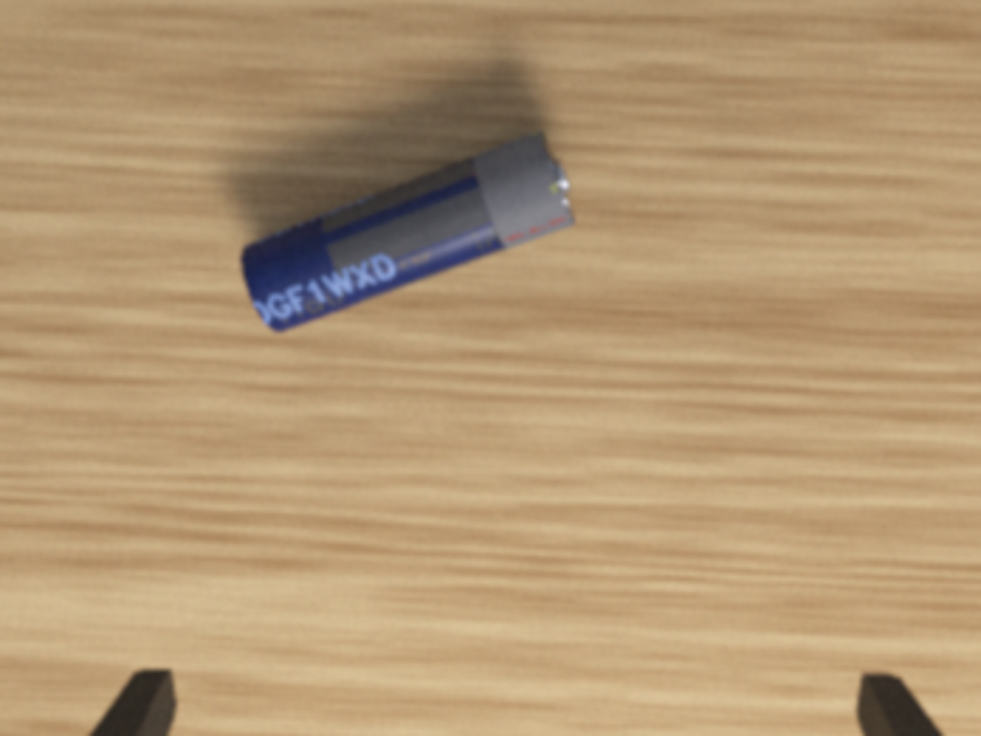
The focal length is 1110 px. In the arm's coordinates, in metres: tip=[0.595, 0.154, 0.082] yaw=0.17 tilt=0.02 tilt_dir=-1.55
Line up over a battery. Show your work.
Battery: pixel (407, 232)
Where the gripper would land: (512, 301)
Gap right in the picture ≈ -0.021 m
Gap up in the picture ≈ 0.023 m
Picture right, in the arm's axes = (cos(yaw), sin(yaw)) = (cos(0.17), sin(0.17)) = (0.986, 0.169)
Picture up, in the arm's axes = (-sin(yaw), cos(yaw)) = (-0.169, 0.986)
Move = gap right × picture right + gap up × picture up = -0.021 × (0.986, 0.169) + 0.023 × (-0.169, 0.986) = (-0.025, 0.019) m
Goal = tip + move = (0.595, 0.154) + (-0.025, 0.019) = (0.570, 0.173) m
Length of the move = √((-0.025)² + 0.019²) = 0.031 m
Already lined up (within 0.02 m)? 0.031 ≥ 0.02, so no
